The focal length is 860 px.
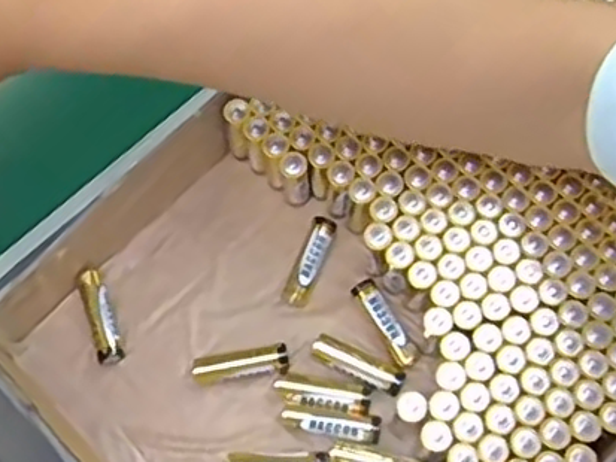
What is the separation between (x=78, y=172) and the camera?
53.4cm

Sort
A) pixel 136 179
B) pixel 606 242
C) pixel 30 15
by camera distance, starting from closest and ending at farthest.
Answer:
pixel 30 15 → pixel 606 242 → pixel 136 179

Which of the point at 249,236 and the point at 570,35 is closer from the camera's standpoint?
the point at 570,35

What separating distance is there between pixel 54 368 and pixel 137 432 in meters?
0.056

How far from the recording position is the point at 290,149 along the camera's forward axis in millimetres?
439

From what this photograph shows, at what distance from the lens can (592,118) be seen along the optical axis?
351 millimetres

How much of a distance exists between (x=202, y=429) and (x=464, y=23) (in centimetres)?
23.4

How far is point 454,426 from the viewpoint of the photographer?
385 mm

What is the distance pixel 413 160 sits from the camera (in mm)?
429

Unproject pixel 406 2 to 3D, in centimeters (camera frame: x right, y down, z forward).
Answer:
(4.2, -9.8, 36.7)

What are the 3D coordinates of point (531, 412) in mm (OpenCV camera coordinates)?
(100, 81, 386)

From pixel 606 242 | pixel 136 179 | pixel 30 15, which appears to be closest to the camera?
pixel 30 15

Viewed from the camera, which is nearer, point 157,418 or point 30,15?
point 30,15

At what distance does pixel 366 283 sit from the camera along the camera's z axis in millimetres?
450

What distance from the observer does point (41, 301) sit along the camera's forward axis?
442mm

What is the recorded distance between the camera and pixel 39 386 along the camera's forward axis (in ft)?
1.441

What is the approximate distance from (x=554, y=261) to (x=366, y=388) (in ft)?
0.365

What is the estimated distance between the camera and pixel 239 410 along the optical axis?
0.434 m

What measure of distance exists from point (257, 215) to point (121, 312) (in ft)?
0.293

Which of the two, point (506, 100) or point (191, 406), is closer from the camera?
point (506, 100)

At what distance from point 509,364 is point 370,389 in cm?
7.4

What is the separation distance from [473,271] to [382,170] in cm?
6.7

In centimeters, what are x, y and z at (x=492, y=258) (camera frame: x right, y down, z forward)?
(8.9, 1.3, 41.2)
